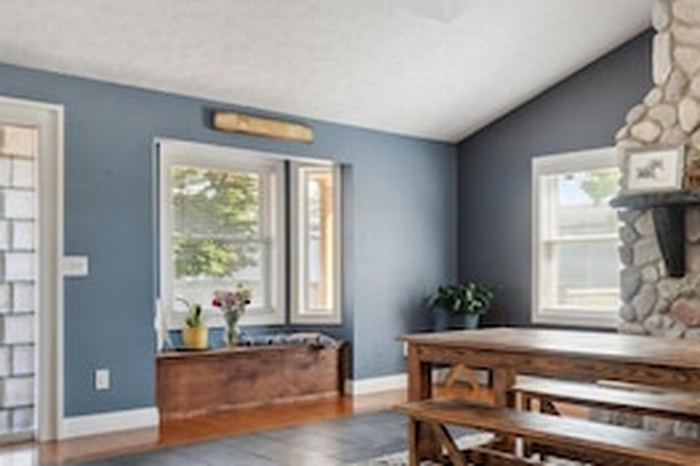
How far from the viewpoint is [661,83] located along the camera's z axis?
4.99 m

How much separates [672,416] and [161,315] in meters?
3.97

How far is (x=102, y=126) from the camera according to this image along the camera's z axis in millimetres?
5107

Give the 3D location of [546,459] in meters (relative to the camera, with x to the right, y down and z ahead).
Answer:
(1.00, 1.14, 3.60)

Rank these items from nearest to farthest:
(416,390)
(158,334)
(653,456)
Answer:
(653,456), (416,390), (158,334)

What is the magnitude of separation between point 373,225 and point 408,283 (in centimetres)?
65

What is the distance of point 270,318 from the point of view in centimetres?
644

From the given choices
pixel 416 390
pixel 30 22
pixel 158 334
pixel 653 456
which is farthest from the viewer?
pixel 158 334

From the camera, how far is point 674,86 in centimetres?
489

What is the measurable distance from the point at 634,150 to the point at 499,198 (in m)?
1.79

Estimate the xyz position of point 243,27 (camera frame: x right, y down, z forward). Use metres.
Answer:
(-0.63, -1.25, 4.80)

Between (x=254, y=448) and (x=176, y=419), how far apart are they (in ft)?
3.97

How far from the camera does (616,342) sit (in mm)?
2914

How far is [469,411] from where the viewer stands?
3.07m

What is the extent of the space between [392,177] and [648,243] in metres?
2.41

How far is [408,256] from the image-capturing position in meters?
6.68

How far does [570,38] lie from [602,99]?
0.62 m

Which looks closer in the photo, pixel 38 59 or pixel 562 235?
pixel 38 59

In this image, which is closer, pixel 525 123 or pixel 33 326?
pixel 33 326

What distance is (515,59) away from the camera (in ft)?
18.8

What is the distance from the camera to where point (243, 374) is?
19.0ft

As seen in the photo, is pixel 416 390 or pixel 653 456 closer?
pixel 653 456

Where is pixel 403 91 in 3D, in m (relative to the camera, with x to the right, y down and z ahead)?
(0.45, -1.08, 5.90)
